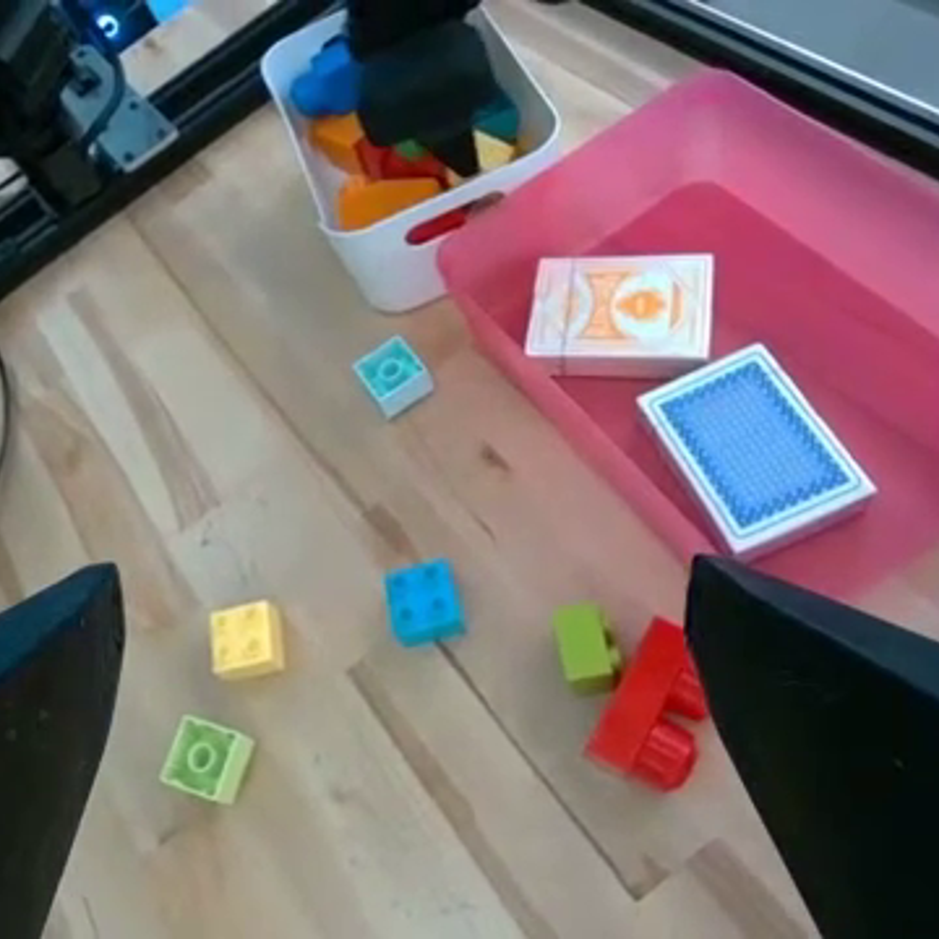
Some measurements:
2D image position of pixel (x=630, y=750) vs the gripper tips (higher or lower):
lower
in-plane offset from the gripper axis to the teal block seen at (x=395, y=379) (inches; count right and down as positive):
1, 3
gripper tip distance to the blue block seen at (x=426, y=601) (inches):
12
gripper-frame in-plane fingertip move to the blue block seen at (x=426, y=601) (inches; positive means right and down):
1, 6
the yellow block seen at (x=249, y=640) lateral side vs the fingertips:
left
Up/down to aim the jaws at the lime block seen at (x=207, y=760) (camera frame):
down
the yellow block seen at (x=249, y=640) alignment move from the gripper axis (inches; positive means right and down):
-2, 7
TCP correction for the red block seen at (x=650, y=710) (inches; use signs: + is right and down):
4, 6
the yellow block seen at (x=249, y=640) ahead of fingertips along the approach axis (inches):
11
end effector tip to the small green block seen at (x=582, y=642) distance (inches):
11
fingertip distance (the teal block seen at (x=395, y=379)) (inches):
14
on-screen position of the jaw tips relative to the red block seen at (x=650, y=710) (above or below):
above
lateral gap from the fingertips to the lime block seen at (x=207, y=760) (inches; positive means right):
-3
